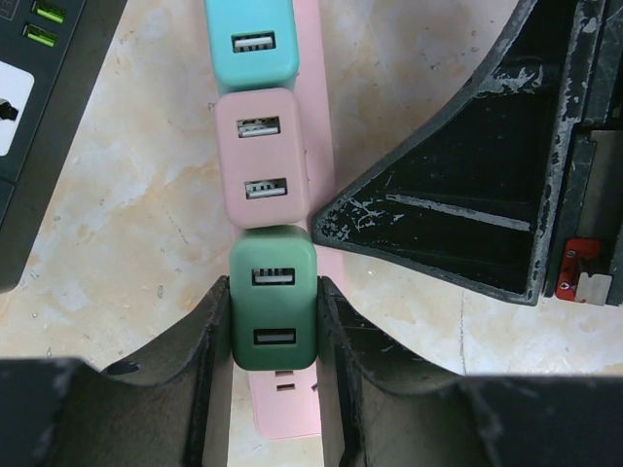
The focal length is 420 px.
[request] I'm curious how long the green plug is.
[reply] Roughly 4.2 centimeters.
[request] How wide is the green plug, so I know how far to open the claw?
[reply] Roughly 2.4 centimeters.
